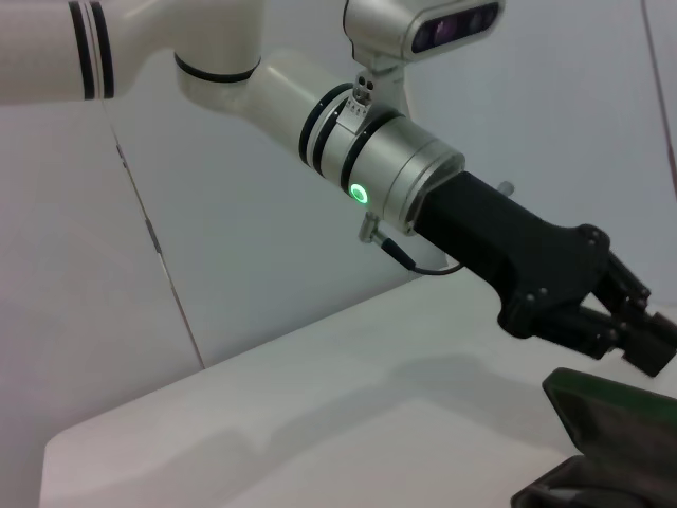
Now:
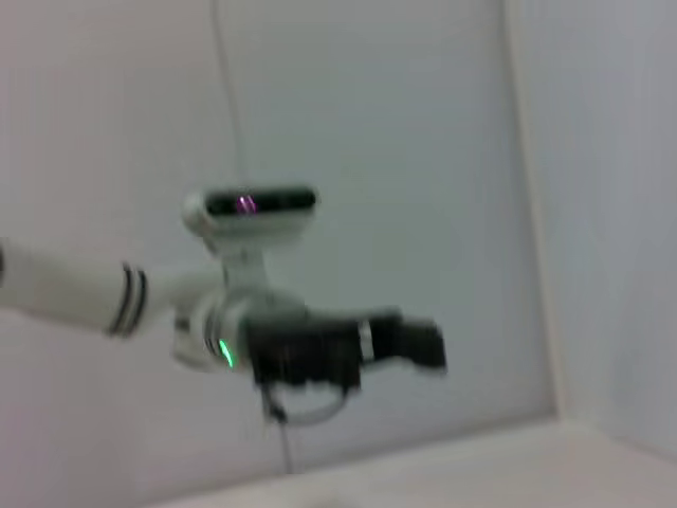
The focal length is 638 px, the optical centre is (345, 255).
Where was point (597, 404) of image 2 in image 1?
hidden
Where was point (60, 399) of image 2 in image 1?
out of view
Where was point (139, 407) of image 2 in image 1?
[41, 340]
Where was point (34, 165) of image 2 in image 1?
out of view
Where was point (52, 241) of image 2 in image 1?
out of view
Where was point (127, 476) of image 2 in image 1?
[47, 408]
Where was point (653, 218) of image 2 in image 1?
[506, 55]
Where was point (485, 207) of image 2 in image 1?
[353, 76]
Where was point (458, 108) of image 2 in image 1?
out of view
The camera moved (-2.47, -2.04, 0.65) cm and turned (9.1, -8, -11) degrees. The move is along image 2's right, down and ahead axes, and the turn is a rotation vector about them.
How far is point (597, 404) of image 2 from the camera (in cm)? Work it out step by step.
Match in image 1: hidden, so can't triangulate
Estimated depth ≈ 79.0 cm
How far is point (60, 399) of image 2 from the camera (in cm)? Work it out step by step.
Match in image 1: out of view, so can't triangulate
Estimated depth ≈ 74.8 cm
